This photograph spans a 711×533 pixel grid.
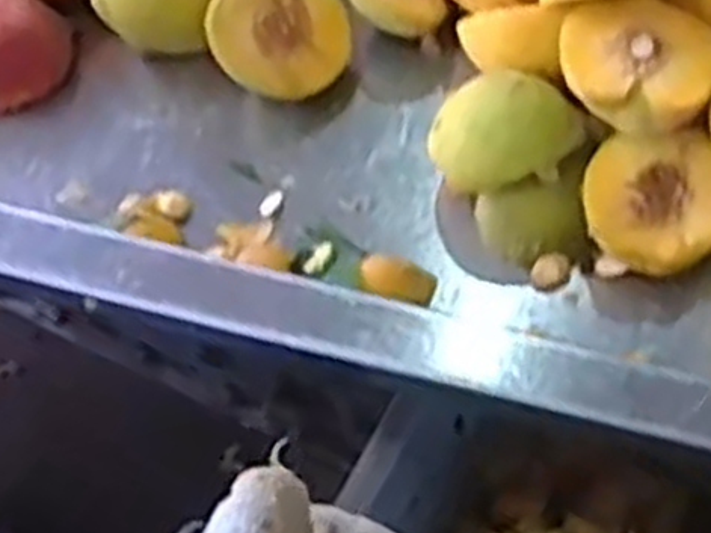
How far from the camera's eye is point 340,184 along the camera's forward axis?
522 millimetres

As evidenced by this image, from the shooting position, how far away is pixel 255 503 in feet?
0.933

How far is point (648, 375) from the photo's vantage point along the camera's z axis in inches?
15.50

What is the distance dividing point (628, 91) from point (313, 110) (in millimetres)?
165

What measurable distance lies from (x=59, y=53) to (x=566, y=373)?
11.65 inches

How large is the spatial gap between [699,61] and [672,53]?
12 mm

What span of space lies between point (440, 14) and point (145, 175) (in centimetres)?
14.8

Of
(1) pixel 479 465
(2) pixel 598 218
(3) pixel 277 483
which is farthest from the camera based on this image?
(1) pixel 479 465

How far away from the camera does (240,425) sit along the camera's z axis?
0.905 metres

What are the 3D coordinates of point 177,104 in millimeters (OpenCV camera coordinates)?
(-78, -73, 568)

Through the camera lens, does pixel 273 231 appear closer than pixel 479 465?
Yes

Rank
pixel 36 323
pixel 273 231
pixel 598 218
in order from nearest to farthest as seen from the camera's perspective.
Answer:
pixel 598 218 → pixel 273 231 → pixel 36 323

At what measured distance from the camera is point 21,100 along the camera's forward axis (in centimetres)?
57.1

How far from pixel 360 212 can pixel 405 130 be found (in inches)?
1.91

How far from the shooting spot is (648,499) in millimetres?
704

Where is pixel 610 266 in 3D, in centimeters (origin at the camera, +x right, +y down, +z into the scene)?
(10.5, 0.0, 47.4)

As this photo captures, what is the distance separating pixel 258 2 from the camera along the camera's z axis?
538 mm

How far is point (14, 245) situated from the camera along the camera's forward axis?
0.469 meters

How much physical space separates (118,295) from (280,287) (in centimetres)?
6.1

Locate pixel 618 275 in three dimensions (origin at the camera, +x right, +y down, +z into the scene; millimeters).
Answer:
(108, 3, 472)

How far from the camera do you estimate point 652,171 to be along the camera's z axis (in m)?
0.459

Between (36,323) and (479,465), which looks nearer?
(479,465)
